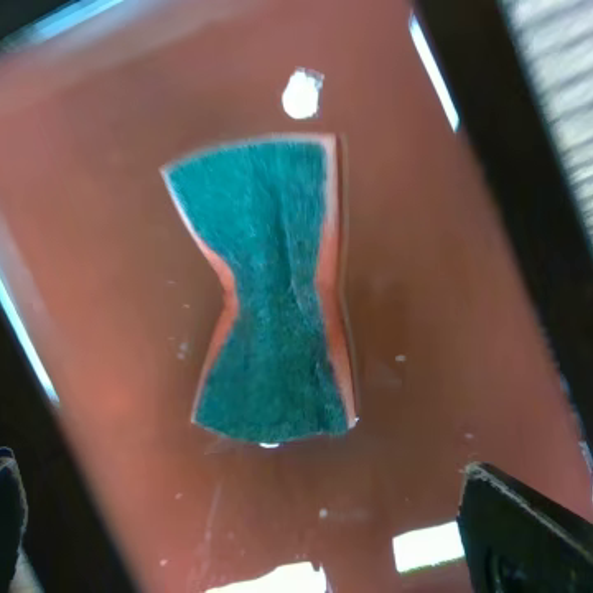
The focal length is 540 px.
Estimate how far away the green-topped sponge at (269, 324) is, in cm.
15.8
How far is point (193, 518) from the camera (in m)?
0.202
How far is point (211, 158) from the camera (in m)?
0.153
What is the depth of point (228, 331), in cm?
16.6
